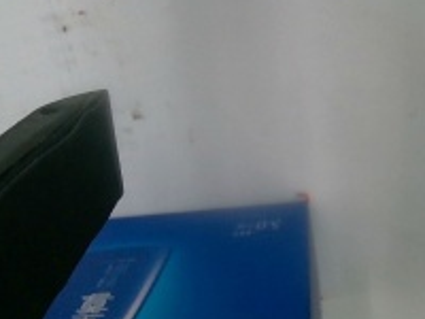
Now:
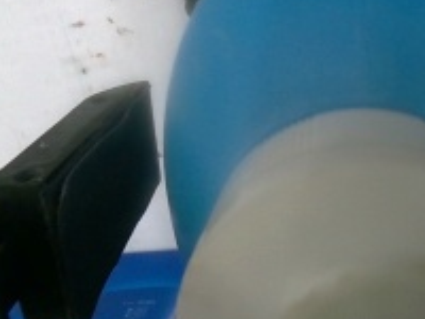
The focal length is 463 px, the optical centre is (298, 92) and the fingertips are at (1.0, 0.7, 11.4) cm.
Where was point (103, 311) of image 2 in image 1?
[83, 270]
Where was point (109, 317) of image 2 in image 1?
[90, 276]
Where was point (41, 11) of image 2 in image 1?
out of view
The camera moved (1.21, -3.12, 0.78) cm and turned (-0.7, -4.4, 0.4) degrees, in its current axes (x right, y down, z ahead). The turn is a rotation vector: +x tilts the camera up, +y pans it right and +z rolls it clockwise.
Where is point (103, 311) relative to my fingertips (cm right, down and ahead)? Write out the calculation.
Match in image 1: (83, 270)
Lens distortion: small
Without the rotation = (83, 270) rotated by (0.7, 4.4, -0.4) degrees = (127, 259)
Parallax in y = 259 - 311 = -52 px
Pixels from centre = 259 - 92 = 167 px
Depth = (focal length * move down - pixels from centre * move ahead) / parallax = (463 * (-3.12) - 167 * 0.78) / (-52) = (-1444.56 - 130.26) / (-52) = -1574.82 / (-52) = 30.3 cm
Right of the camera ~ -12.8 cm
Down from the camera ~ 14.5 cm
Offset = (right, down, depth) - fingertips = (-12.8, 14.5, 30.3) - (1.0, 0.7, 11.4) = (-13.8, 13.8, 18.9) cm
Between the fingers? no
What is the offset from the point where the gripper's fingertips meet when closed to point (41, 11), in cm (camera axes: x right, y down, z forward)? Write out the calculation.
Match in image 1: out of view, so can't triangulate
Depth by eye ~ 30.4 cm
Right of the camera = (x - centre x) * depth / focal length = (41 - 298) * 30.4 / 463 = -16.9 cm
Down from the camera = (y - centre y) * depth / focal length = (11 - 92) * 30.4 / 463 = -5.3 cm
Offset = (right, down, depth) - fingertips = (-16.9, -5.3, 30.4) - (1.0, 0.7, 11.4) = (-17.9, -6.0, 19.0) cm
Between the fingers? no
